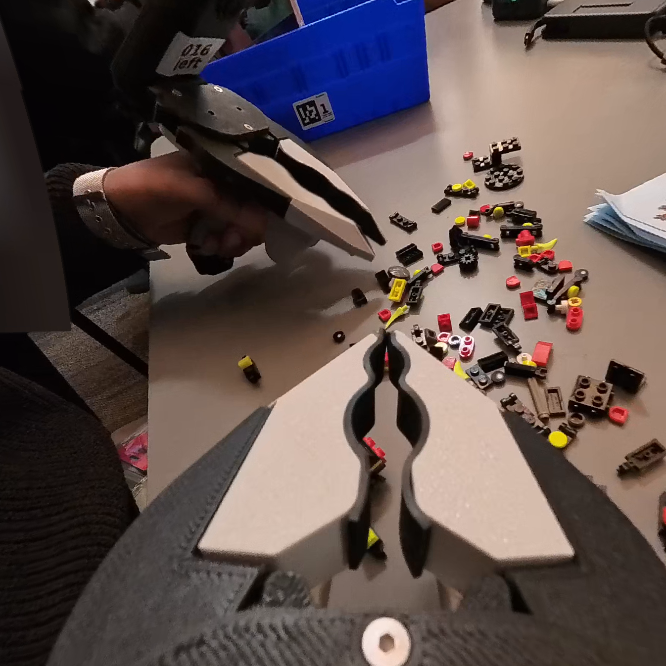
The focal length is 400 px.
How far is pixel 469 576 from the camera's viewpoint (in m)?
0.062

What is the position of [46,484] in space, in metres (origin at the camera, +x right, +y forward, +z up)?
(-0.159, 0.246, -0.089)

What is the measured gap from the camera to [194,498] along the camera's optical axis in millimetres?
75

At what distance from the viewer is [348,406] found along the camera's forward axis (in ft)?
0.309

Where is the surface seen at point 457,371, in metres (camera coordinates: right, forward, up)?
(0.073, 0.219, -0.023)

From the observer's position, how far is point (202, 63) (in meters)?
0.288

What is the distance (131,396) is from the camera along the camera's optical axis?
149.2 centimetres

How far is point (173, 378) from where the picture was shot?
31.3 centimetres

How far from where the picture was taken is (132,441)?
381 millimetres

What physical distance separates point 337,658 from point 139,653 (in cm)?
2.7

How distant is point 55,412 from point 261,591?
300 millimetres

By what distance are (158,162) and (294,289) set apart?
12.1 centimetres

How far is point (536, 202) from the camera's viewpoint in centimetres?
29.7

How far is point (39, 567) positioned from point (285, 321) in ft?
0.631

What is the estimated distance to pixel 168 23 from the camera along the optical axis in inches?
9.86

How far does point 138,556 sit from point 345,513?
0.109 feet

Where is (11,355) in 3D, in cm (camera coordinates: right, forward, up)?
(-32.9, 47.2, -3.0)
